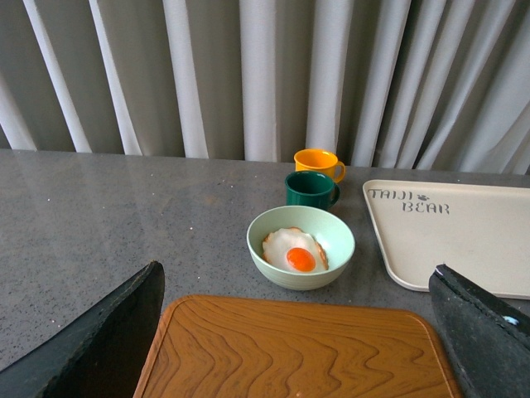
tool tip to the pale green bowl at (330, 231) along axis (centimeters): 28
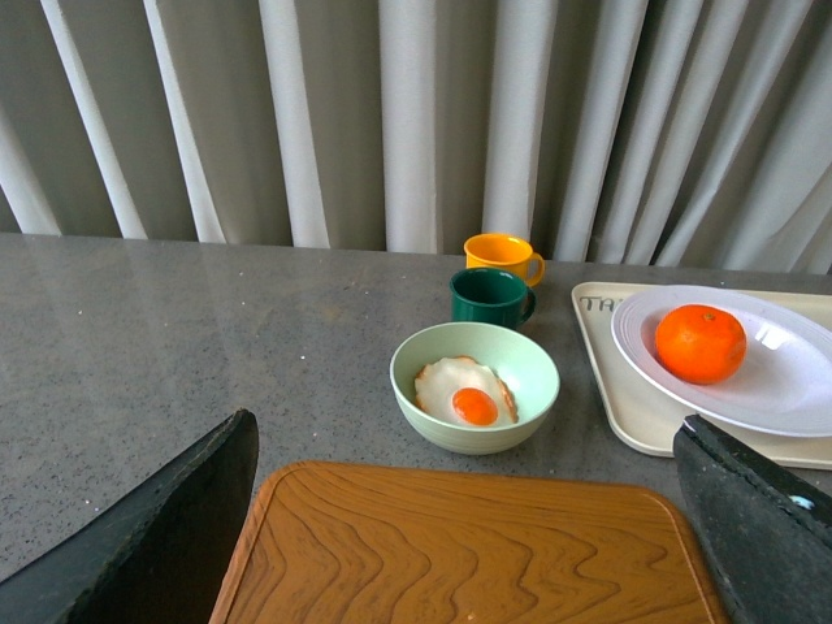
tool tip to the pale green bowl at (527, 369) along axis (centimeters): 28
